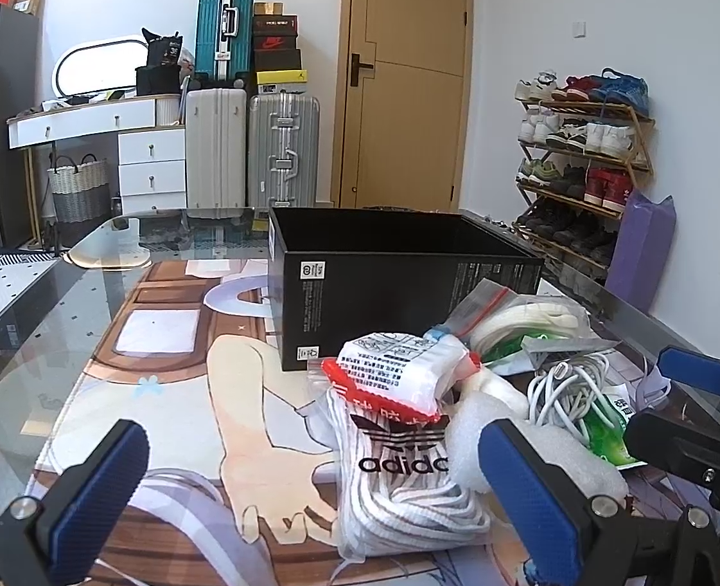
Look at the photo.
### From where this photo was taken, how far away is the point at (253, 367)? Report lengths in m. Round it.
0.23 m

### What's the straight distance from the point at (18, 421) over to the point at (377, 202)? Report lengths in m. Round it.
2.57 m

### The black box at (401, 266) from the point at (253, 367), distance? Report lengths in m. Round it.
0.11 m

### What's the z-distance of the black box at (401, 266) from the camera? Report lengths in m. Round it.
0.22 m

